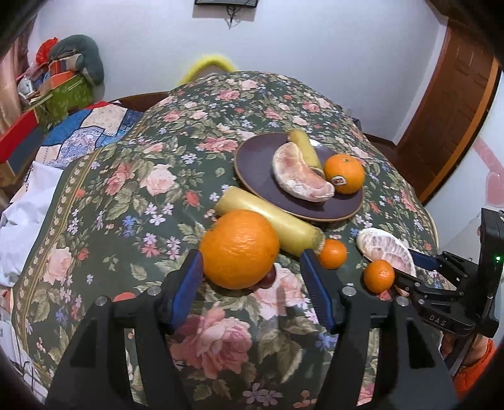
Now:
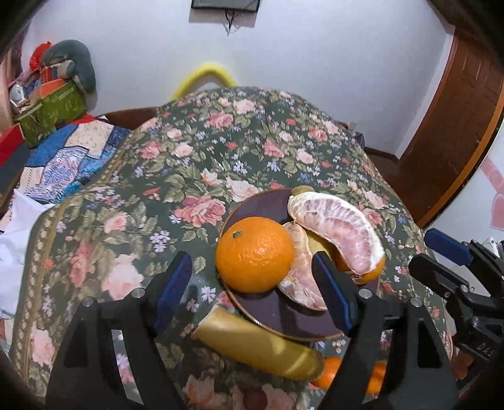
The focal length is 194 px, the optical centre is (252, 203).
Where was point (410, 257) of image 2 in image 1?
[396, 196]
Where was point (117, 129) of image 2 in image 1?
[130, 111]
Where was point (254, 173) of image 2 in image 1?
[258, 128]
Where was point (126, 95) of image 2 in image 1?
[133, 85]
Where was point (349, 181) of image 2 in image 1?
[336, 137]
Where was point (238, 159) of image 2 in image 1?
[246, 119]
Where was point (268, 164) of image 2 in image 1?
[269, 123]
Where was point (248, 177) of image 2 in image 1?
[253, 130]
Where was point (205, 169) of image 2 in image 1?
[220, 123]
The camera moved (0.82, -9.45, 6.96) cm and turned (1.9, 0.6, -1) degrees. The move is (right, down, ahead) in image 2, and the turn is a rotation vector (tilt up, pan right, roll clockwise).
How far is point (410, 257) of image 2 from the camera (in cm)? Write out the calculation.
Match in image 1: (396, 196)
Lens distortion: too large to triangulate
Estimated depth ≈ 24.9 cm
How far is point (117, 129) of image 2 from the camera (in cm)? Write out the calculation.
Match in image 1: (130, 111)
Lens distortion: too large to triangulate
Estimated depth ≈ 61.2 cm
